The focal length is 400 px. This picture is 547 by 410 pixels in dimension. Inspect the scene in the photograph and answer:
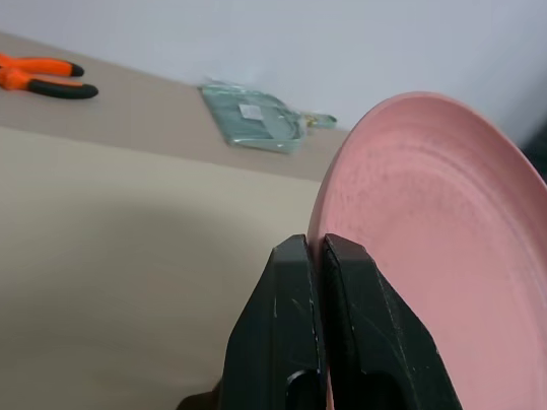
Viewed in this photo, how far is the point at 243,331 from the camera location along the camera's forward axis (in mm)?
65

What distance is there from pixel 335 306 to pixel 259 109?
1.671ft

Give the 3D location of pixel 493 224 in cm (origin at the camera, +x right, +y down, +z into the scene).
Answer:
(11.1, 1.0, 20.0)

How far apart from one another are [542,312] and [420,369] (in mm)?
183

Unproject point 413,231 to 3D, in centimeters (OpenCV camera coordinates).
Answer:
(5.8, 1.1, 16.5)

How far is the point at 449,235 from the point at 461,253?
1.1cm

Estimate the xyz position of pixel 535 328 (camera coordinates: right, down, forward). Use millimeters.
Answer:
(131, 62, 195)

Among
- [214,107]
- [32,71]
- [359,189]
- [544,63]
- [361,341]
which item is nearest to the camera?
[361,341]

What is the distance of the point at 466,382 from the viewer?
155mm

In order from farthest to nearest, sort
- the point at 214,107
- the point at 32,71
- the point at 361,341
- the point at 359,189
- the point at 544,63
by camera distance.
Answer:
the point at 544,63 → the point at 214,107 → the point at 32,71 → the point at 359,189 → the point at 361,341

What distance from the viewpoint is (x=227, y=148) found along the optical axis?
47.4 centimetres

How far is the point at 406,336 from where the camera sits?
0.064 m

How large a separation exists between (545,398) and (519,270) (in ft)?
0.198

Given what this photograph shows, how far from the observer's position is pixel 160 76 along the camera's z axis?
20.98 inches

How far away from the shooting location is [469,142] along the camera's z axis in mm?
189

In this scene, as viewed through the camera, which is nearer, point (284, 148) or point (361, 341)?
point (361, 341)

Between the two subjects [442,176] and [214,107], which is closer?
[442,176]

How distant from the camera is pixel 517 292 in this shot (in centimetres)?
19.7

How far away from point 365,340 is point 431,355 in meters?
0.011

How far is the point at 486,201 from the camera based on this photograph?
0.200 metres

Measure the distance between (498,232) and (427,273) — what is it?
0.212 feet

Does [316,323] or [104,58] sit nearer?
[316,323]

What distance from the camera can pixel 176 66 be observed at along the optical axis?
0.531 meters
